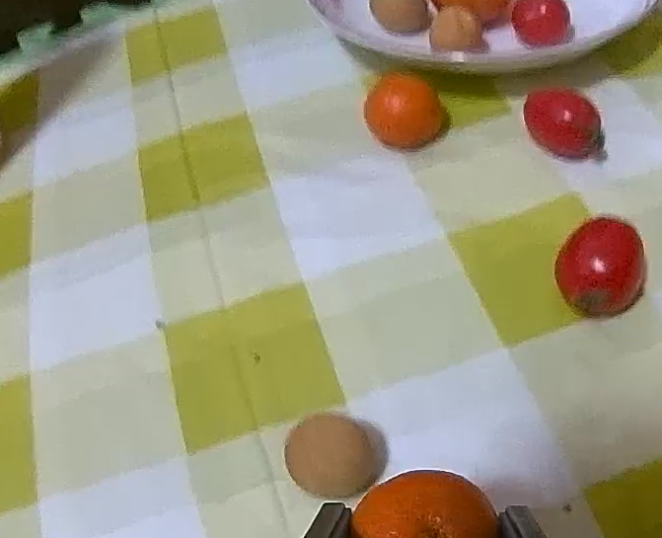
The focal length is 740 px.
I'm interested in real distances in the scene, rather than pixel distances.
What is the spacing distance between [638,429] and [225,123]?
231 millimetres

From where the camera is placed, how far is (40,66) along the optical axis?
1.373ft

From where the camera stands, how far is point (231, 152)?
0.332 meters

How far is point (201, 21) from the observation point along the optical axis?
41.3cm

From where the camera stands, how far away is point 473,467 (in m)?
0.216

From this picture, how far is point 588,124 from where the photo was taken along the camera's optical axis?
28.0 cm

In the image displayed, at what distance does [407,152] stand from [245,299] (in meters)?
0.097

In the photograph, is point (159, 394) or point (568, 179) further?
point (568, 179)

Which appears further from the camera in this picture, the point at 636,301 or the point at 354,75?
the point at 354,75

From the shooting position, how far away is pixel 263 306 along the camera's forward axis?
271 millimetres

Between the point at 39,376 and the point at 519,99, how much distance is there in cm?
23.6

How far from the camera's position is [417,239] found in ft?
0.920

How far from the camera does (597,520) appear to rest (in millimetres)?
197

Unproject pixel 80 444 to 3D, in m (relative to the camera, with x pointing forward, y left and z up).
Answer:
(0.244, 0.089, -0.059)

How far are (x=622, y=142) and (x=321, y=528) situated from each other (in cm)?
23.2

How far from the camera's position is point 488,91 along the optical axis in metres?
0.332

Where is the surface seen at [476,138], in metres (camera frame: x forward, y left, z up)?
(0.312, -0.061, 0.057)

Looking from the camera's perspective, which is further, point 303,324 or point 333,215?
point 333,215

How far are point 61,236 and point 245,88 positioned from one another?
116mm

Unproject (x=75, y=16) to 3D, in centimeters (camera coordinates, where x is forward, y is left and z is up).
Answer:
(45.3, 17.2, 16.9)

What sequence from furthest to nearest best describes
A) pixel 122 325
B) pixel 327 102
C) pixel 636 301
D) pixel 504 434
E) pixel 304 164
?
1. pixel 327 102
2. pixel 304 164
3. pixel 122 325
4. pixel 636 301
5. pixel 504 434

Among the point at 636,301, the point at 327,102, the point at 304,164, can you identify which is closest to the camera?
the point at 636,301

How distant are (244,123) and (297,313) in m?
0.119
